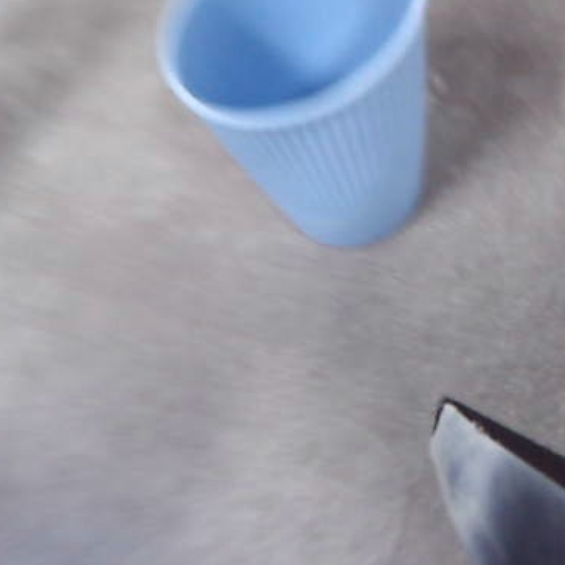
How far is the blue ribbed cup beyond where the jaws currently end, along the gripper axis? Give it in inches. A rough figure will do. Answer: 6 inches forward.
Gripper needs to go left or right to reach the blue ribbed cup? Answer: Easy: right.
